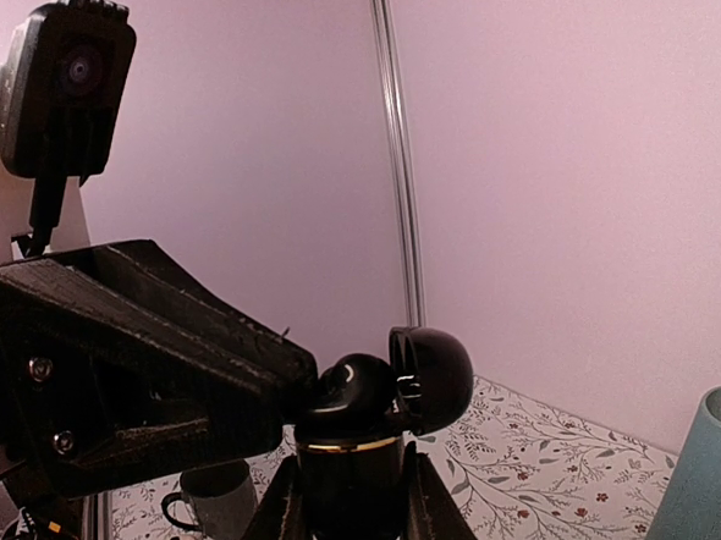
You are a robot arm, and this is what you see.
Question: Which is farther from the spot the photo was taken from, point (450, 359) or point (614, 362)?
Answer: point (614, 362)

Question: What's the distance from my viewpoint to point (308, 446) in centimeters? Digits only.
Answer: 7.4

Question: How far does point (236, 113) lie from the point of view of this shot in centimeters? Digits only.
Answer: 69.3

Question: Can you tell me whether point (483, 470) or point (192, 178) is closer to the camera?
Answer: point (483, 470)

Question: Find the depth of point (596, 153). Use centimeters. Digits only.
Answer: 50.3

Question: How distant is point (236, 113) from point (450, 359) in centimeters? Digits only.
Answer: 72.7

